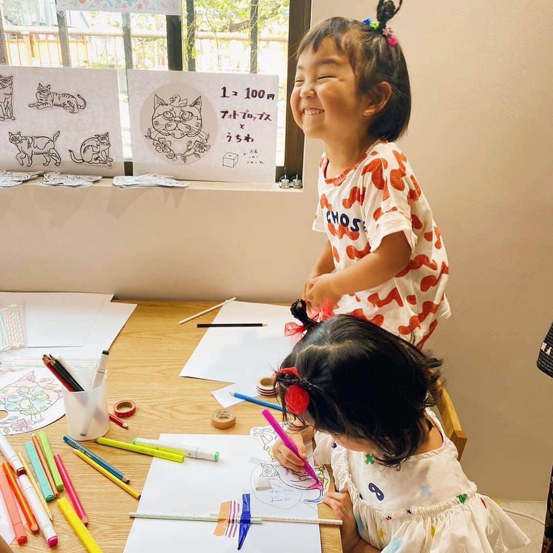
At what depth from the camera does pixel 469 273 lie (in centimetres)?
135

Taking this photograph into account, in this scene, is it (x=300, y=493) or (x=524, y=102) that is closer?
(x=300, y=493)

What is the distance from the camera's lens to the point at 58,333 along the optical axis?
3.71ft

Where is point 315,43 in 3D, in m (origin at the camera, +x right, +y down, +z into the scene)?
(0.07, -0.42, 0.89)

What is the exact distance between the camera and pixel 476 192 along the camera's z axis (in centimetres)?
126

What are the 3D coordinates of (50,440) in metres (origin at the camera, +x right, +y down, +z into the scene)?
(-0.37, 0.27, 0.82)

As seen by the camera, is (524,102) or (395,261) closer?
(395,261)

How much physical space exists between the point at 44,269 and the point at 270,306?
61 centimetres

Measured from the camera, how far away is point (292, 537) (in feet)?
2.17

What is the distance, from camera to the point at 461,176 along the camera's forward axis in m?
1.25

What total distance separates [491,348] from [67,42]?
141 centimetres

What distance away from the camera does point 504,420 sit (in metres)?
1.52

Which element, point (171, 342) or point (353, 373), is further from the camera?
point (171, 342)

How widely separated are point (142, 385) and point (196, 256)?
1.46 feet

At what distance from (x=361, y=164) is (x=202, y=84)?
555 mm

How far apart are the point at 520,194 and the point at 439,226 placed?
0.70ft

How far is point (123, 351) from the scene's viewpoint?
1075 millimetres

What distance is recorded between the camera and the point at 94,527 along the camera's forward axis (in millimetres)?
662

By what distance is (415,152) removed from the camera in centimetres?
123

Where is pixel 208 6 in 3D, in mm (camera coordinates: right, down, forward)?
(-167, -664, 1226)

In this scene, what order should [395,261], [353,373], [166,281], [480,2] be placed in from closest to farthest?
[353,373], [395,261], [480,2], [166,281]

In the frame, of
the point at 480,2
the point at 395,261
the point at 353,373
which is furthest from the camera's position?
the point at 480,2

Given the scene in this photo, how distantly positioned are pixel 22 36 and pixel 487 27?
3.71ft
